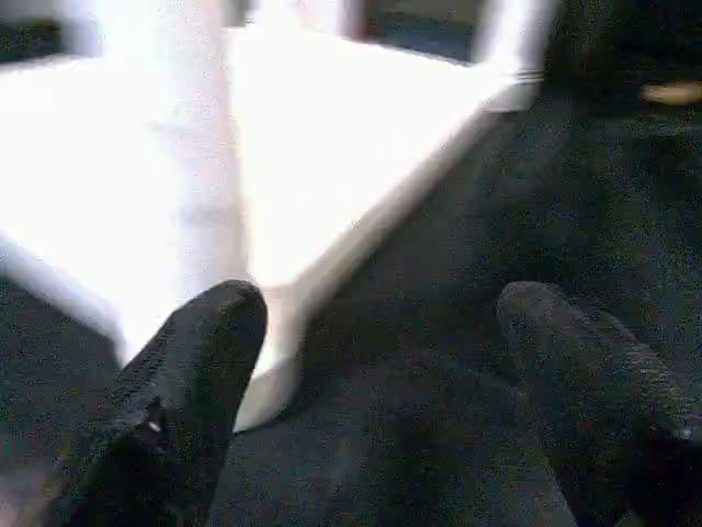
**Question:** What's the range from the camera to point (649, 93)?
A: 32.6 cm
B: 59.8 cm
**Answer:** B

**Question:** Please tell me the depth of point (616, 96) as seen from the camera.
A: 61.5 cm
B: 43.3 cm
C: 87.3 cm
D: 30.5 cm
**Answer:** A

